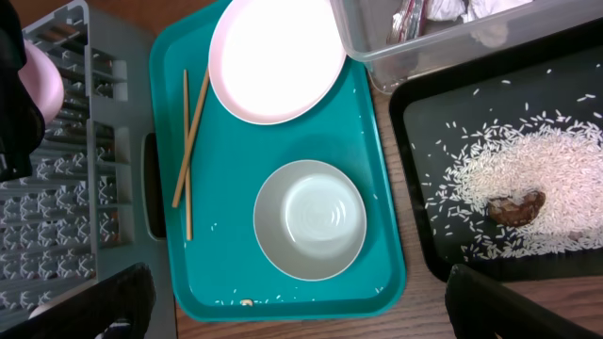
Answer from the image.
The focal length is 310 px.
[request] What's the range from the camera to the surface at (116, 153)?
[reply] 397 millimeters
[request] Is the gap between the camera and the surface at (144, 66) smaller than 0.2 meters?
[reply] no
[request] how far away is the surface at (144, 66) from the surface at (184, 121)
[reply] 108 millimeters
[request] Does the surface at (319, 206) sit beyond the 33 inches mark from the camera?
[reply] no
